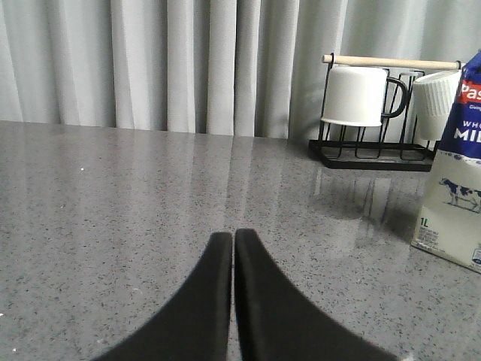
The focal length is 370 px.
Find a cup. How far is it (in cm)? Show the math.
Position in the image: (356, 88)
Edges: (325, 94), (406, 99)
Apparent size = √((406 - 325)² + (99 - 94)²) = 81 px
Physical size ≈ 13.0 cm
Distance from the camera = focal length × physical size / apparent size = 370 × 13.0 / 81 = 59.4 cm
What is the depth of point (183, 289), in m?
0.080
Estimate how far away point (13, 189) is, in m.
0.454
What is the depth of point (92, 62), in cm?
73.8
